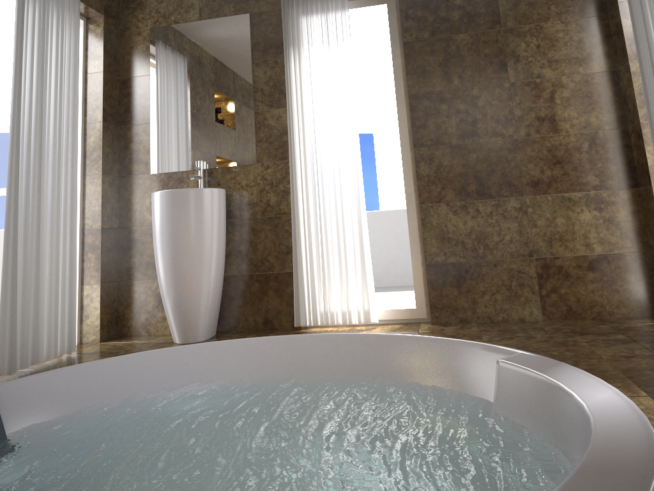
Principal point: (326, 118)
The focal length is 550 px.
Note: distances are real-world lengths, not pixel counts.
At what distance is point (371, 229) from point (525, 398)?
15.2ft

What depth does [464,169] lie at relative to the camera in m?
3.43

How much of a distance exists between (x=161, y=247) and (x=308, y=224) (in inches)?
35.3

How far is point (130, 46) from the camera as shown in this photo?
13.4ft

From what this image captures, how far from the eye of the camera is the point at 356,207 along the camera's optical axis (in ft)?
11.4

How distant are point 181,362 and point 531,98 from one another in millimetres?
2498

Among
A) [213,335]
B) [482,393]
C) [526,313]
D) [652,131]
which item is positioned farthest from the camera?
[213,335]

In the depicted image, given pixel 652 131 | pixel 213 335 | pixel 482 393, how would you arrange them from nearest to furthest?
1. pixel 482 393
2. pixel 652 131
3. pixel 213 335

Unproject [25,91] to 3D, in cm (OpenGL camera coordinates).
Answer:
(-167, 15, -306)

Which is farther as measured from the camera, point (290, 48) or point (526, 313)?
point (290, 48)

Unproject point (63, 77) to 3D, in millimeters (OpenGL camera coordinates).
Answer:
(-1608, 252, -3369)

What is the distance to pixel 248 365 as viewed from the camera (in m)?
2.06

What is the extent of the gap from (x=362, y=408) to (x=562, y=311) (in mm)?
2024

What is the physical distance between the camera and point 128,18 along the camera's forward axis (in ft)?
13.5

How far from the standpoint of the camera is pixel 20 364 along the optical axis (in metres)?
2.76

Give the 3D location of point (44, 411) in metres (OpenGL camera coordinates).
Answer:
(-0.87, -0.90, -1.70)

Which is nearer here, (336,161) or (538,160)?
(538,160)

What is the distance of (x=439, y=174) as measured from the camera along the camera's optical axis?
11.3 ft

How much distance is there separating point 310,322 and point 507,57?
81.2 inches

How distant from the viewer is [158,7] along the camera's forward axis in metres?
4.08

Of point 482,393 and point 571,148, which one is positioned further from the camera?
point 571,148

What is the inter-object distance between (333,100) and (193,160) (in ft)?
3.47

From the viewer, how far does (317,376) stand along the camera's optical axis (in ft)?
6.57
